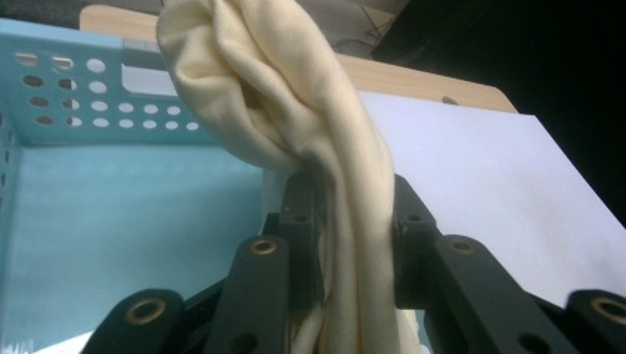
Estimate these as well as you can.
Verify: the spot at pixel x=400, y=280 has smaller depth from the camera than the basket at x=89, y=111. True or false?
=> true
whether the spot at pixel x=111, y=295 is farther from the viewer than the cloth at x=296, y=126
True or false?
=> true
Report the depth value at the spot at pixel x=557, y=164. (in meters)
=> 0.587 meters
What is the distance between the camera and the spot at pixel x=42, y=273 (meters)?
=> 0.178 meters
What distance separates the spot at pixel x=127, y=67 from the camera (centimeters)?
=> 20.7 centimeters
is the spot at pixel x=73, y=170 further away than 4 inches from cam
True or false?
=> true
